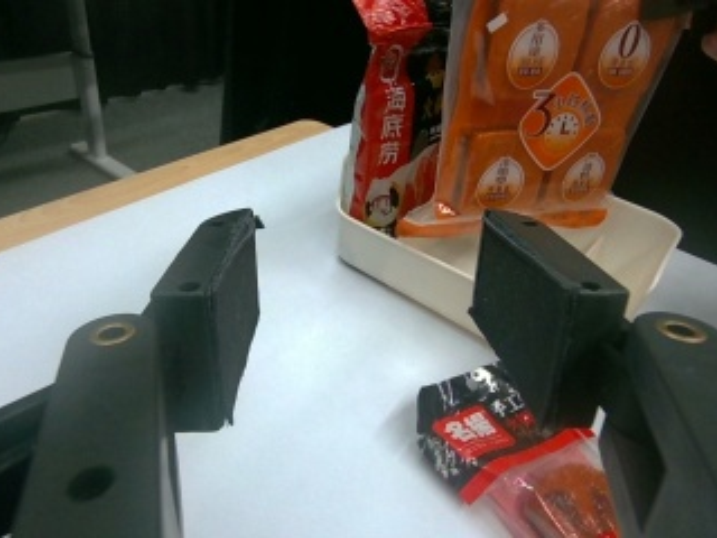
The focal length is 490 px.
**Question:** What is the direct line distance between the spot at pixel column 455, row 252 and the spot at pixel column 514, row 180 (cm)?
**Answer:** 12.0 cm

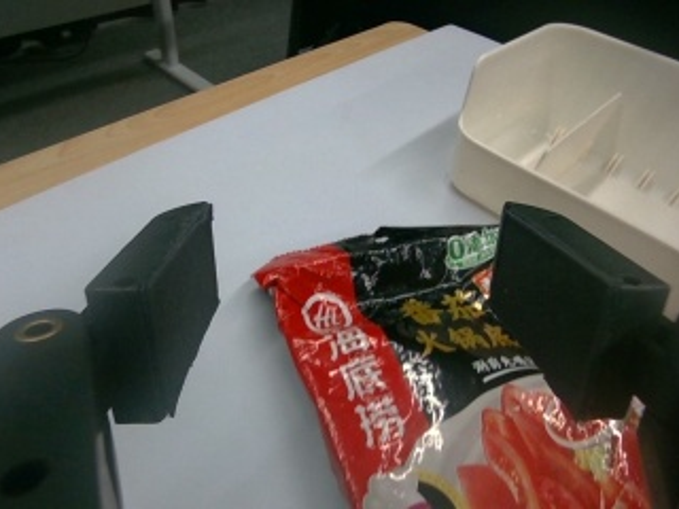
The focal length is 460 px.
**Question:** What is the direct line distance between the spot at pixel column 506, row 338 and the spot at pixel column 355, row 136 (cm)?
**Answer:** 22.6 cm

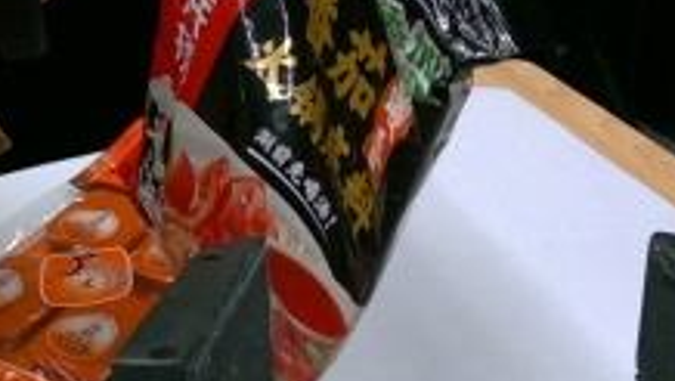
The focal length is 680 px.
**Question:** What is the direct line distance between the spot at pixel column 304, row 323 and the spot at pixel column 568, row 168 (cm)?
**Answer:** 36.6 cm

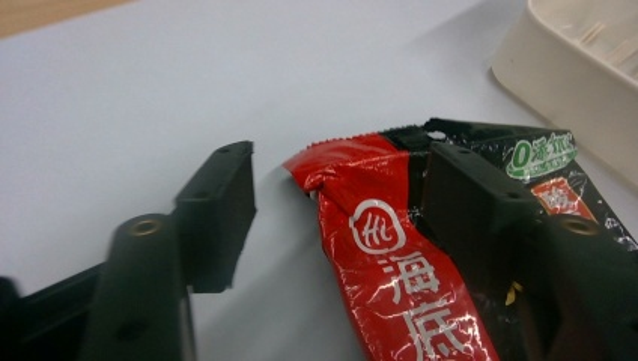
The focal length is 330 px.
**Question:** What is the direct line distance between the spot at pixel column 206, row 151 and the spot at pixel column 404, row 157 (cm)?
**Answer:** 9.6 cm

